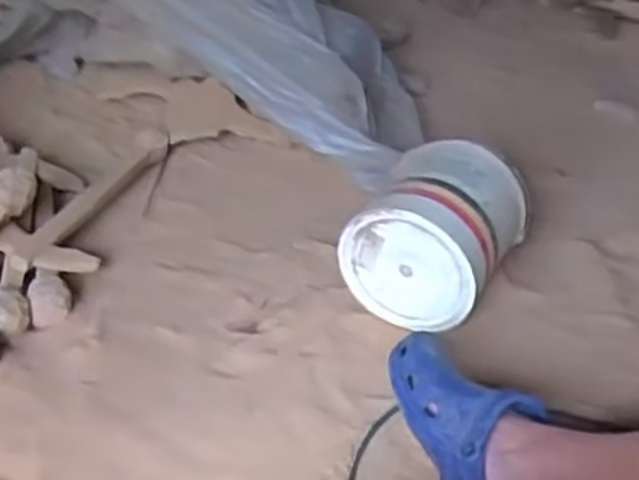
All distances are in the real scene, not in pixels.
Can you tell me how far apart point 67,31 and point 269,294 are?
2.143 feet

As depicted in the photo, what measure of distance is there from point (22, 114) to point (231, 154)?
1.184 ft

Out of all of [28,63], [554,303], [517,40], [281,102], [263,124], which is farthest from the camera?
[517,40]

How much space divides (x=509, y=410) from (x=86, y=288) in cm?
55.5

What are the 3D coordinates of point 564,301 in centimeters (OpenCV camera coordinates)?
(32.4, 8.2, 110.8)

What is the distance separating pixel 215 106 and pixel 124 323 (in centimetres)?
47.3

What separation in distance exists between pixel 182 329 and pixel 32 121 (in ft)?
1.81

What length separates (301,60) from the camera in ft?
4.10

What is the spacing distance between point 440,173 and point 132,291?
419 mm

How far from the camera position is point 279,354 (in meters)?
0.98

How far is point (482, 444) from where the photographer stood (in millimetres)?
762

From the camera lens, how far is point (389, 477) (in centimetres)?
85.4

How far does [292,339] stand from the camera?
1.00 meters

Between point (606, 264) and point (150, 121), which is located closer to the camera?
point (606, 264)

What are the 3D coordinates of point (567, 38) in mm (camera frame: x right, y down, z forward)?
(504, -409, 1703)

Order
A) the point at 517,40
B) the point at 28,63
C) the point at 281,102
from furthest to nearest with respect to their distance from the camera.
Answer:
the point at 517,40 > the point at 28,63 > the point at 281,102

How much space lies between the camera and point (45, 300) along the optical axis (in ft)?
3.26

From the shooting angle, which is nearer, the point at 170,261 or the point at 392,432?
the point at 392,432

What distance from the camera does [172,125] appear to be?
1.38 metres

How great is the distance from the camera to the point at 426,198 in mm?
967

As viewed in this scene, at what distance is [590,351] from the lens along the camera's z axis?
3.362 ft

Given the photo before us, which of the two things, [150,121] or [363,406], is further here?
[150,121]

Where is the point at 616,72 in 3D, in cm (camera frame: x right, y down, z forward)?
(57.4, -32.4, 162.0)
